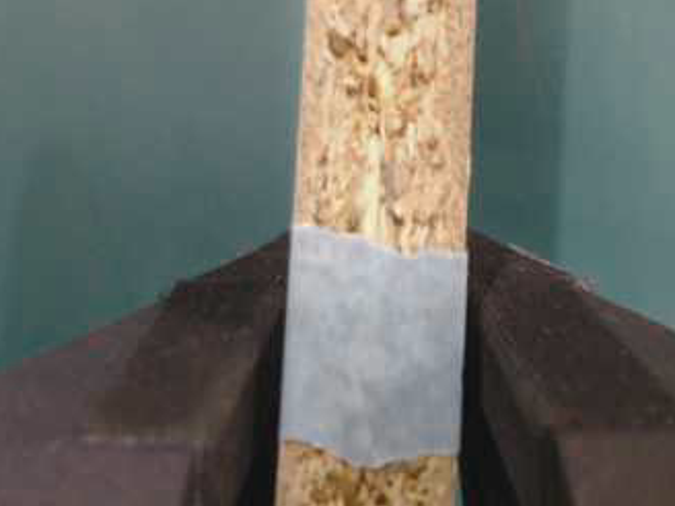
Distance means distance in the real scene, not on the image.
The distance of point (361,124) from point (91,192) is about 36 mm.
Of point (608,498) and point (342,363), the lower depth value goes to point (608,498).
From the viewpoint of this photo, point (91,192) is 132 mm away.
